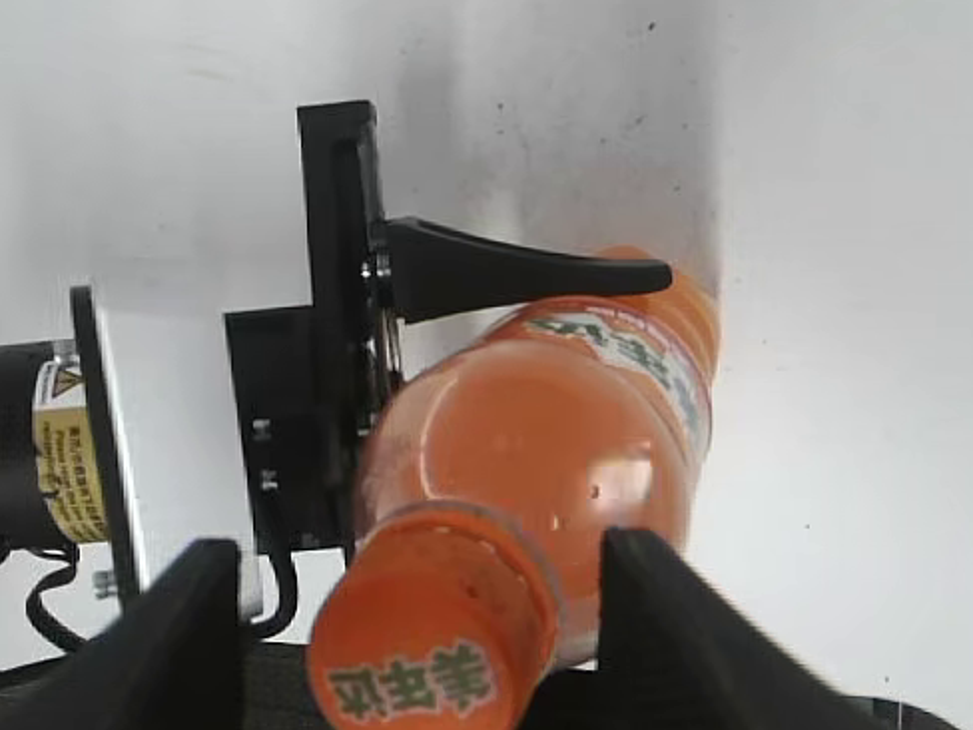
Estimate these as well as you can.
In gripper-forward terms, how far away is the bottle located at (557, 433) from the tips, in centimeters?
About 4.2cm

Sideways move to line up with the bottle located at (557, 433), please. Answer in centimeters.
Right by 2.3cm

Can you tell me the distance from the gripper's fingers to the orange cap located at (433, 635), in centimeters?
About 0.7cm

